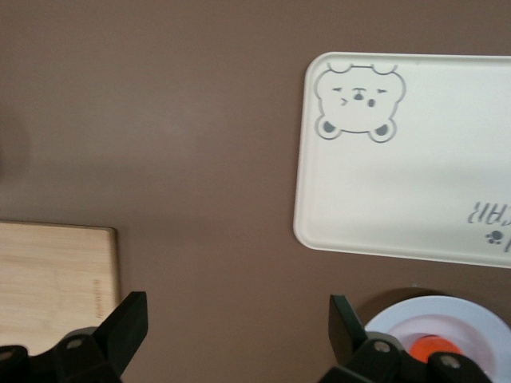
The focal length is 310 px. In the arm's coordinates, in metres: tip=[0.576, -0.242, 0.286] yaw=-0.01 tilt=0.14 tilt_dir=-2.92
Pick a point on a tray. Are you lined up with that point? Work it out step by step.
Tray: pixel (405, 161)
Where the gripper would land: (278, 213)
Offset right in the image ≈ 0.172 m
Offset up in the image ≈ 0.073 m
Image right, in the arm's axes = (cos(yaw), sin(yaw)) = (cos(-0.01), sin(-0.01)) = (1.000, -0.010)
Image up, in the arm's axes = (-sin(yaw), cos(yaw)) = (0.010, 1.000)
Move = offset right × image right + offset up × image up = 0.172 × (1.000, -0.010) + 0.073 × (0.010, 1.000) = (0.173, 0.071) m
Target = tip + move = (0.576, -0.242) + (0.173, 0.071) = (0.749, -0.171) m
Length of the move = √(0.173² + 0.071²) = 0.187 m
Lined up (within 0.02 m)? 0.187 ≥ 0.02, so no
